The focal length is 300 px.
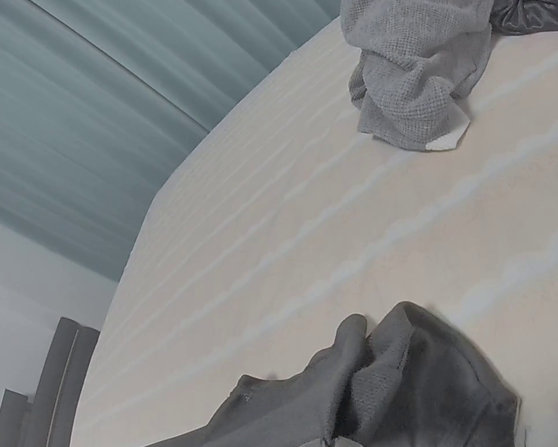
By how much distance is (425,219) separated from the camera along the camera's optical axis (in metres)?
0.195

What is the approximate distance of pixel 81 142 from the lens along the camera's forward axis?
1.578 meters

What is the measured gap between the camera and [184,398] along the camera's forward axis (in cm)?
29.9

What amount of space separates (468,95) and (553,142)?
109mm

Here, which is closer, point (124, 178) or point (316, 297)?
point (316, 297)

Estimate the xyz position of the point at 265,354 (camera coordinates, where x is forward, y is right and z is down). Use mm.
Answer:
(239, -13, 110)

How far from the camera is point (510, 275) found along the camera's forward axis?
0.129 metres

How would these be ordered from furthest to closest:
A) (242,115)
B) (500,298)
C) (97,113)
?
(97,113) → (242,115) → (500,298)

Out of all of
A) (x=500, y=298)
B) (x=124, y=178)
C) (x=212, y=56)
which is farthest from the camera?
(x=124, y=178)

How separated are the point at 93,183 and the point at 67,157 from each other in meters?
0.227

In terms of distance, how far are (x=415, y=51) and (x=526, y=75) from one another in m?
0.102

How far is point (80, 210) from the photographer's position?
191.3 cm

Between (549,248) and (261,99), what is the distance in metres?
0.847

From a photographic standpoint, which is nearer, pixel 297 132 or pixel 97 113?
pixel 297 132

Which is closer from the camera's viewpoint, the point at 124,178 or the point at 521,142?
the point at 521,142

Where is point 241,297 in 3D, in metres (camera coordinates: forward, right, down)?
(0.319, -0.042, 0.079)

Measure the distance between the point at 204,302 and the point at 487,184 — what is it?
0.343 meters

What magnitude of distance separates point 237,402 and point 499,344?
0.199 meters

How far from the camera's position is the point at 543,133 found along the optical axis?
159 millimetres

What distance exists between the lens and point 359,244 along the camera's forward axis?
23.1 centimetres

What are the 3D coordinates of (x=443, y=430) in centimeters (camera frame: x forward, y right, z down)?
(10.4, 7.7, 9.4)

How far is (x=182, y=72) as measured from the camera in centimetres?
133.7

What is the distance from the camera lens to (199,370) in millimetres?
304
